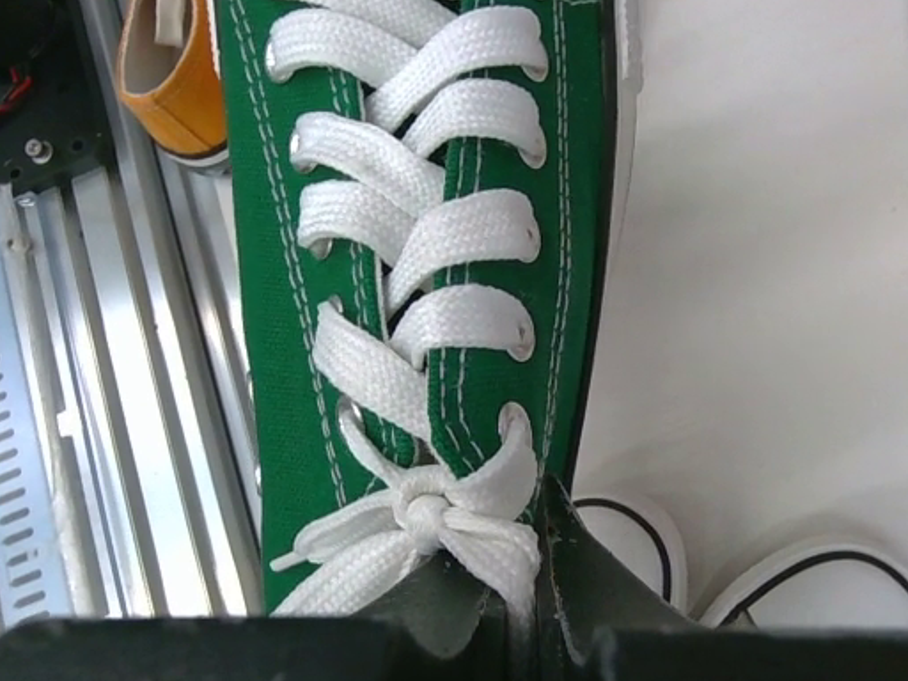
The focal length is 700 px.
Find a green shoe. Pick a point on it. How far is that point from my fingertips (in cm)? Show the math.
Where the fingertips would meet: pixel (526, 492), depth ≈ 14.9 cm
Green shoe: pixel (424, 139), depth ≈ 11.5 cm
Forward = object depth − fingertip depth = 11.5 − 14.9 = -3.4 cm
Right of the fingertips ≈ -1.6 cm
Down from the fingertips ≈ -6.3 cm
Total distance = √(forward² + right² + down²) = √((-3.4)² + (-1.6)² + (-6.3)²) = 7.3 cm
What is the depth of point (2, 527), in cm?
36.1
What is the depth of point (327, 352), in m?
0.117
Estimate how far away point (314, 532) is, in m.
0.120
